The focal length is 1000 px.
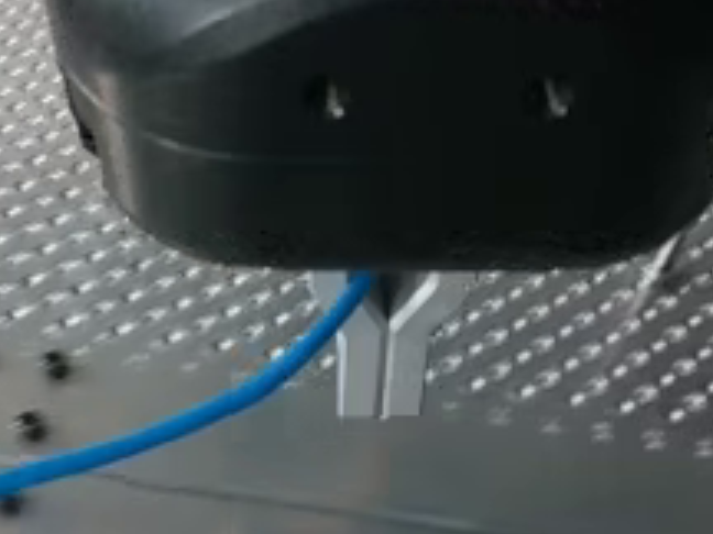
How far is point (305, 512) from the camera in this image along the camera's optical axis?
1.082 ft

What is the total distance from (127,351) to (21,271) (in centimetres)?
6.1

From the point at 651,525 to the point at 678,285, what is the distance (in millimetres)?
146

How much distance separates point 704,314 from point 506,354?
103mm

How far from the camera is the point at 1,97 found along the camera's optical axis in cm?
49.3

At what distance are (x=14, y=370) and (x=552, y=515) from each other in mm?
199

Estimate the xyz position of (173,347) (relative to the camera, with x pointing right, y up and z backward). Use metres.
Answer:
(-0.070, -0.031, -0.379)

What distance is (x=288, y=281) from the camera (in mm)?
422

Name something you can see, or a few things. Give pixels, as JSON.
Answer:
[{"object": "blue cable", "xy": [97, 453]}]

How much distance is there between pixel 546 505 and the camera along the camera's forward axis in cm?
35.1

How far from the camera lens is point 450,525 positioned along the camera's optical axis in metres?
0.34

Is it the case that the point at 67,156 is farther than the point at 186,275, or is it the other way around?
the point at 67,156

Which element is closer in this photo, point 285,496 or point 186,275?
point 285,496

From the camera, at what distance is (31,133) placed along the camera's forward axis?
47.0 cm

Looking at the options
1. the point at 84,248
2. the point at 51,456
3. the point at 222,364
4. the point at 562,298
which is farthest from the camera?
the point at 562,298

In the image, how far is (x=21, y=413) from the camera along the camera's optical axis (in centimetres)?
33.7

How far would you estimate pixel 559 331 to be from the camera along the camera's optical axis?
42.6 cm

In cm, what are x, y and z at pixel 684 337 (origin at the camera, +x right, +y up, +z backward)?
(14.1, -3.1, -43.7)
